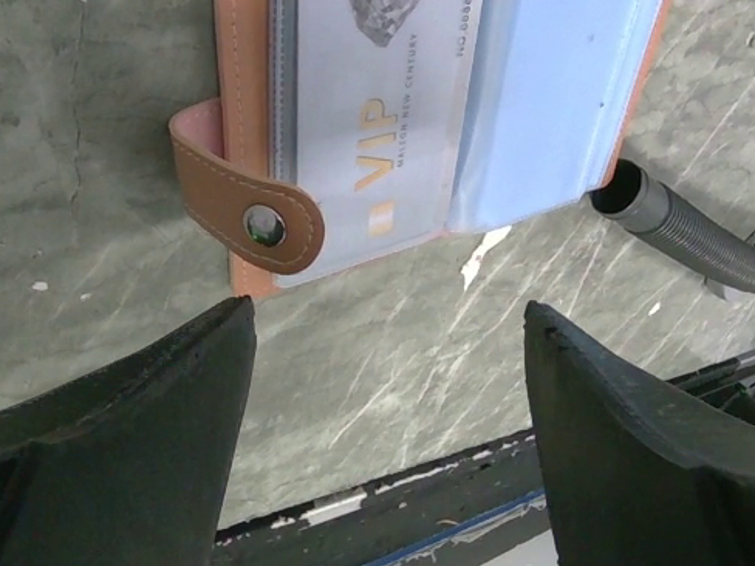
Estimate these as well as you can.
Q: If the pale vip card seen at (390, 2) should be pushed away from the leather seen at (222, 175), do the fingers go on its left or right side in the camera image?
A: left
Q: From the camera's spot, on which side of the leather seen at (222, 175) should I tell someone to look for the pale vip card seen at (390, 2), left or right?
A: right
Q: Scanning upward from the bottom edge of the image, which of the pale vip card seen at (390, 2) or the leather seen at (222, 175) do you hit first?
A: the leather
